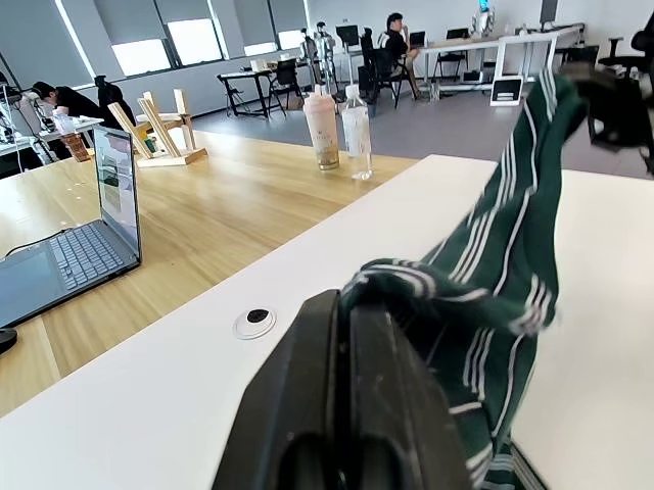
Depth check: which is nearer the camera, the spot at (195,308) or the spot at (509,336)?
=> the spot at (509,336)
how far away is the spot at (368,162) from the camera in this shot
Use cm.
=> 72.3 cm
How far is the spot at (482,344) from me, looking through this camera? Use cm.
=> 10.8 cm
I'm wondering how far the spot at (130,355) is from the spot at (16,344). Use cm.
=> 20.5 cm
